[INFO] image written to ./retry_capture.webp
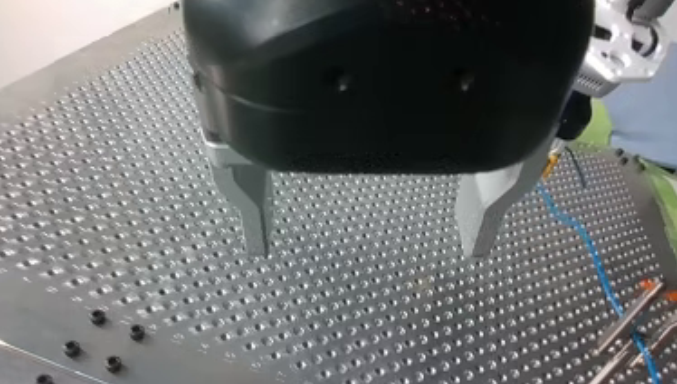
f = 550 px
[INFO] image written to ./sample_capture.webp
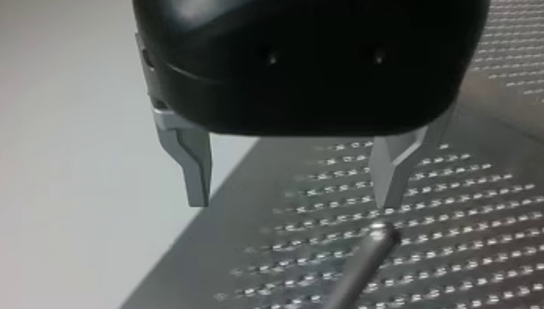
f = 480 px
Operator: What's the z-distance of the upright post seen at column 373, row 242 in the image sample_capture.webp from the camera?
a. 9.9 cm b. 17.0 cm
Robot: b
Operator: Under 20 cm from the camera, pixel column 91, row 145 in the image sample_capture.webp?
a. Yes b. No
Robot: b
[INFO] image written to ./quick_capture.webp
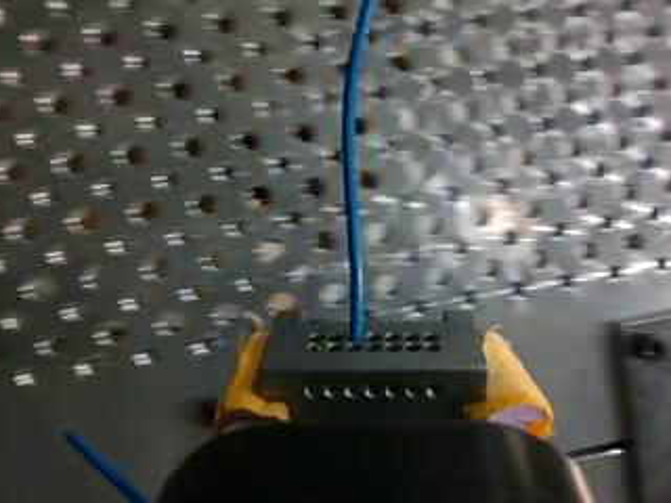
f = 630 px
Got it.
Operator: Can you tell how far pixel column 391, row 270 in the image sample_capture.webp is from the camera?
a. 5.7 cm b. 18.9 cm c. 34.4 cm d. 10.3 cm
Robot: c
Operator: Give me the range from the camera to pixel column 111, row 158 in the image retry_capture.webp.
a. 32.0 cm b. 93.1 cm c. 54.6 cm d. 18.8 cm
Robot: c
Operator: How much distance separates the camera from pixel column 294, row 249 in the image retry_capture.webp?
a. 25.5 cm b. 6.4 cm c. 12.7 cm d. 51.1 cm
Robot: d
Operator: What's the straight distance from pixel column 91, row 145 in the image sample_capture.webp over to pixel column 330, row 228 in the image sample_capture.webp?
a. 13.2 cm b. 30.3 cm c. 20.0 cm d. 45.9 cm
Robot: c
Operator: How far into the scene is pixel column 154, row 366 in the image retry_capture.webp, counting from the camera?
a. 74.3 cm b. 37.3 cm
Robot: b
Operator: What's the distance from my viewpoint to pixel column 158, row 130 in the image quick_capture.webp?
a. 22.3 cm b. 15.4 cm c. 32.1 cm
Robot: a
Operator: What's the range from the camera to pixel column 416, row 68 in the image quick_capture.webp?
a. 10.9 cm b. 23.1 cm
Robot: b
